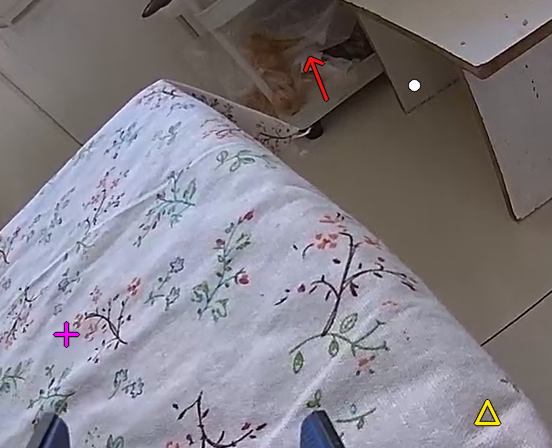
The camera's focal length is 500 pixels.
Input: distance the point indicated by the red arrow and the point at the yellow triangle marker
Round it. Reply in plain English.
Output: About 89 cm.
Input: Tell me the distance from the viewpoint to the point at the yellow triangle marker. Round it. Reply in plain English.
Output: About 12 cm from the camera.
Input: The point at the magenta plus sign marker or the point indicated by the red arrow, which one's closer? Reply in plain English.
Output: Pretty sure it's the point at the magenta plus sign marker.
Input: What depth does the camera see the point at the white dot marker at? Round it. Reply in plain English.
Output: Close to 86 cm.
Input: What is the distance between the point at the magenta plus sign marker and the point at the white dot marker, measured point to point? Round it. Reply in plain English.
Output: 77 cm or so.
